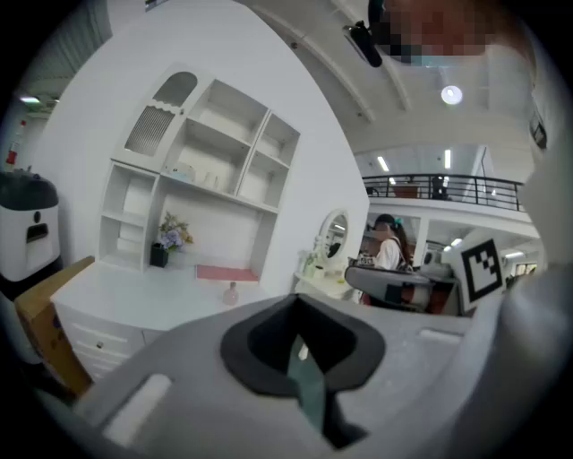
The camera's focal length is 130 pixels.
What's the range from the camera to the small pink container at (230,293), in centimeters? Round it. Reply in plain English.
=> The small pink container at (230,293) is at a depth of 52 cm.
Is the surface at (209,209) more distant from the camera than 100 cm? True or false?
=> false
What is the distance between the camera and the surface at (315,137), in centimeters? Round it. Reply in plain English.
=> Relative to the camera, the surface at (315,137) sits at a depth of 109 cm.
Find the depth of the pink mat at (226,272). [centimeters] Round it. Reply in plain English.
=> In this image, the depth of the pink mat at (226,272) is roughly 76 cm.
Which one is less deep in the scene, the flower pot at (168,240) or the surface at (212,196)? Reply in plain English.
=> Comparing the flower pot at (168,240) and the surface at (212,196), the smaller distance from the camera belongs to the flower pot at (168,240).
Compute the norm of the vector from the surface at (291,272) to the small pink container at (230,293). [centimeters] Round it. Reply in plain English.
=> Measured in 3D, the distance from the surface at (291,272) to the small pink container at (230,293) is 74 cm.
